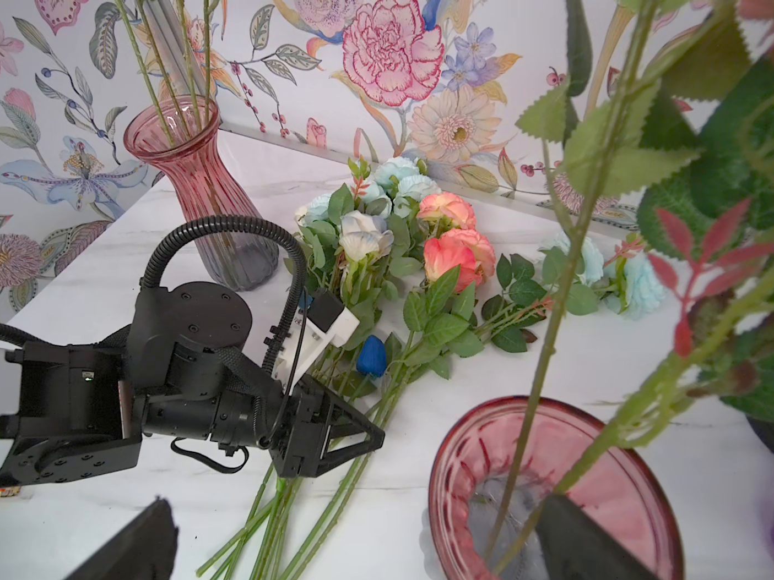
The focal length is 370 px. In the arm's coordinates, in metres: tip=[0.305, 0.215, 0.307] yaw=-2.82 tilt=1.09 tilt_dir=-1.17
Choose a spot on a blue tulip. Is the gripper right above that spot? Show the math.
Blue tulip: at (372, 361)
Where the gripper would land: (402, 578)
Gap right in the image: about -0.020 m
Gap up in the image: about 0.185 m
Image right, in the arm's axes = (cos(yaw), sin(yaw)) = (cos(-2.82), sin(-2.82)) = (-0.949, -0.316)
Image up, in the arm's axes = (-sin(yaw), cos(yaw)) = (0.316, -0.949)
Move = gap right * image right + gap up * image up = -0.020 * (-0.949, -0.316) + 0.185 * (0.316, -0.949) = (0.077, -0.169) m
Target = tip + move = (0.305, 0.215) + (0.077, -0.169) = (0.382, 0.046) m
Distance to move = sqrt(0.077^2 + (-0.169)^2) = 0.186 m
Lined up (within 0.02 m)? 0.186 >= 0.02, so no
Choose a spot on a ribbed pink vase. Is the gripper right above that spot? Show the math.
Ribbed pink vase: at (240, 257)
Where the gripper would land: (402, 578)
Gap right in the image: about -0.192 m
Gap up in the image: about 0.332 m
Image right, in the arm's axes = (cos(yaw), sin(yaw)) = (cos(-2.82), sin(-2.82)) = (-0.949, -0.316)
Image up, in the arm's axes = (-sin(yaw), cos(yaw)) = (0.316, -0.949)
Move = gap right * image right + gap up * image up = -0.192 * (-0.949, -0.316) + 0.332 * (0.316, -0.949) = (0.287, -0.254) m
Target = tip + move = (0.305, 0.215) + (0.287, -0.254) = (0.592, -0.039) m
Distance to move = sqrt(0.287^2 + (-0.254)^2) = 0.383 m
Lined up (within 0.02 m)? 0.383 >= 0.02, so no
